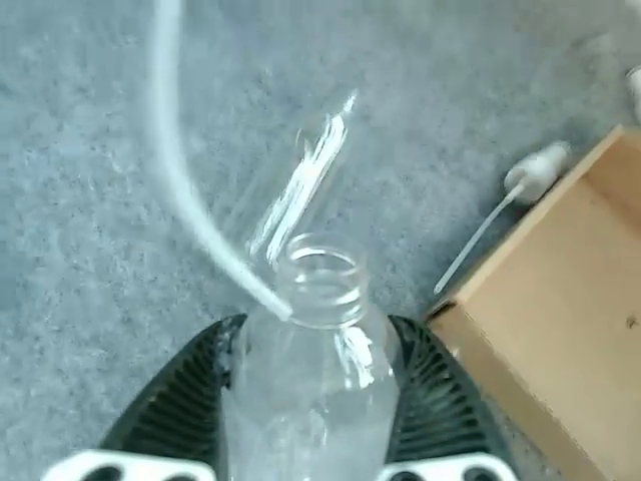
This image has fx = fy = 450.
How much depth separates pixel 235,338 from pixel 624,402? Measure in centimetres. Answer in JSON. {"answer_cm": 12.5}
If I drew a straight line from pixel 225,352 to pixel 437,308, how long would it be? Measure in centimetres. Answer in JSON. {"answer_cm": 14.1}
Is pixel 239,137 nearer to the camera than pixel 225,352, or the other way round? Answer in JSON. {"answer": "pixel 225,352"}
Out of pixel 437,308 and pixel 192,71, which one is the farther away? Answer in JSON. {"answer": "pixel 192,71"}
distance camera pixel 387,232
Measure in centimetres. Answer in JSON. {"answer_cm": 25.5}
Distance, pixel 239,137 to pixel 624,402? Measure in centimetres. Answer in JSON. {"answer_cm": 25.3}
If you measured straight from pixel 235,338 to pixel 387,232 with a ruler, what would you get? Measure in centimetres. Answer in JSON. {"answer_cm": 15.8}
